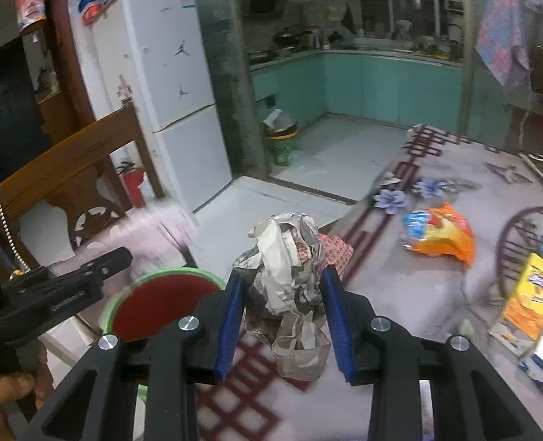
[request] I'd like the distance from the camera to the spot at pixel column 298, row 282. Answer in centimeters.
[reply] Roughly 11 centimeters from the viewpoint.
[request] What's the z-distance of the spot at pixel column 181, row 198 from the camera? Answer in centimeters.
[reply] Looks like 168 centimeters.
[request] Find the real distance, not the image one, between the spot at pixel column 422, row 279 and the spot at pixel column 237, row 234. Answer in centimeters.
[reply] Roughly 132 centimeters.
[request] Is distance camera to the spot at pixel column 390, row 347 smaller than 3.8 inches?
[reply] yep
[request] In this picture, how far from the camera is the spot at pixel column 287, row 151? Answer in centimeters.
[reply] It's 199 centimeters away.
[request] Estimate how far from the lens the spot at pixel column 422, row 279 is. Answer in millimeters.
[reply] Roughly 294 millimeters from the viewpoint.
